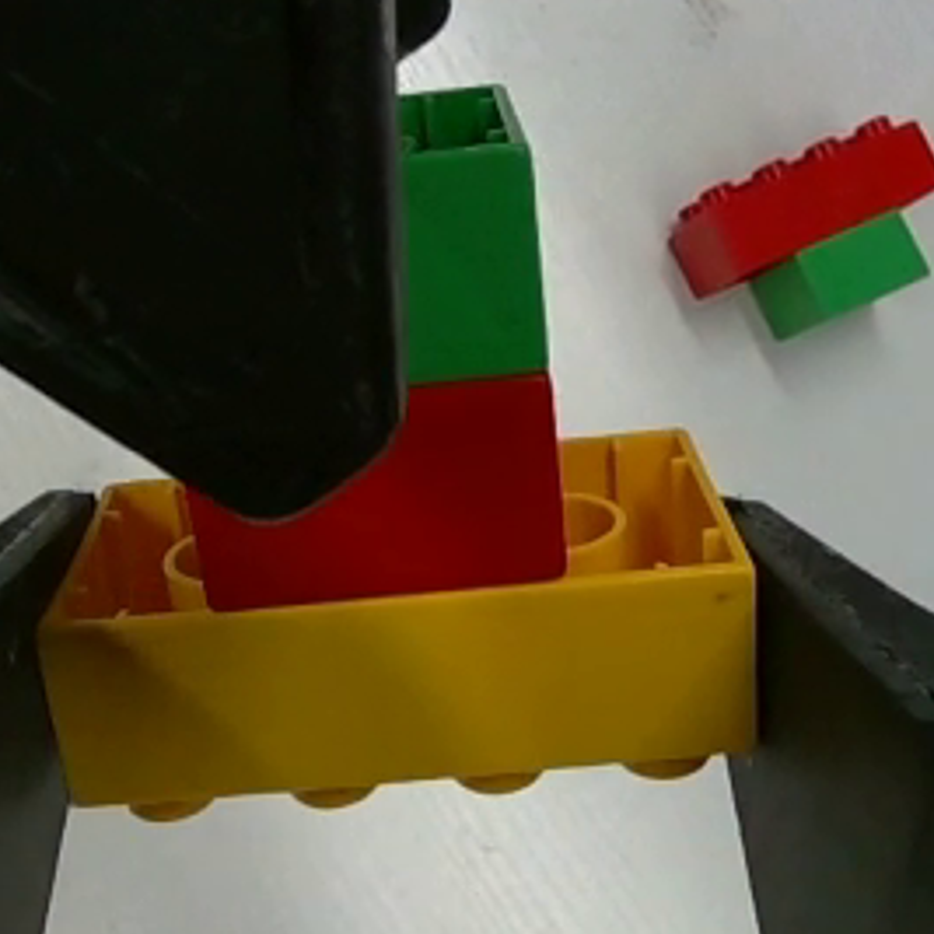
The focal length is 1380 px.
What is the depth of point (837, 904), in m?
0.101
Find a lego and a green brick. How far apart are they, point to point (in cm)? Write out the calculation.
Lego: at (624, 662), depth ≈ 12.1 cm
Green brick: at (473, 323), depth ≈ 11.2 cm
Offset in the image plane ≈ 3.3 cm
Depth offset = 12.1 − 11.2 = 0.9 cm
Distance = √(offset in the image plane² + depth offset²) = √(3.3² + 0.9²) = 3.4 cm
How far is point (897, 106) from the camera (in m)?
0.385
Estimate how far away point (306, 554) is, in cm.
11.9
